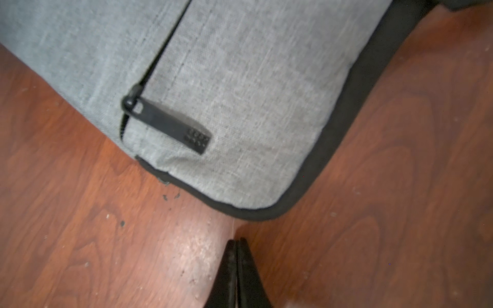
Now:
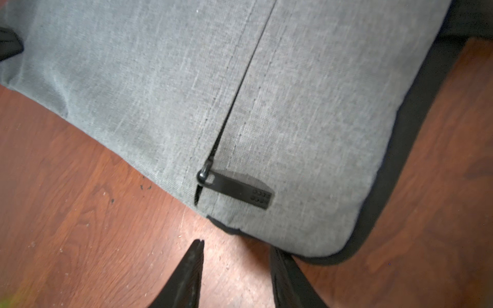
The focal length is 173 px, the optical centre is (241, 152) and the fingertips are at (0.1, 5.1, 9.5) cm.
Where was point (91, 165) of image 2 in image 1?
[80, 182]
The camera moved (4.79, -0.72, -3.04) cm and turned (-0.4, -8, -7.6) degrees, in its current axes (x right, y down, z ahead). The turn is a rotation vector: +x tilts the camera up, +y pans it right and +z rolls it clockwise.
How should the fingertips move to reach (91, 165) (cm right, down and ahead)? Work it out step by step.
In image 1: (80, 182)
Lens distortion: small
Corrected for the turn = (80, 182) rotated by (0.4, 8, 7.6) degrees = (118, 160)
Disparity in x = 118 - 91 = 27 px
Pixels from centre = 118 - 241 = -123 px
Depth = (focal length * move right - pixels from centre * move ahead) / disparity = (173 * 4.79 - (-123) * (-3.04)) / 27 = (828.67 - 373.92) / 27 = 454.75 / 27 = 16.8 cm
Right of the camera = (x - centre x) * depth / focal length = (91 - 241) * 16.8 / 173 = -14.6 cm
Down from the camera = (y - centre y) * depth / focal length = (165 - 152) * 16.8 / 173 = 1.3 cm
From the fingertips = (right, down, depth) - fingertips = (-14.6, 1.3, 16.8) - (0.1, 5.1, 9.5) = (-14.7, -3.8, 7.3) cm
Would the fingertips close on that exact spot? no
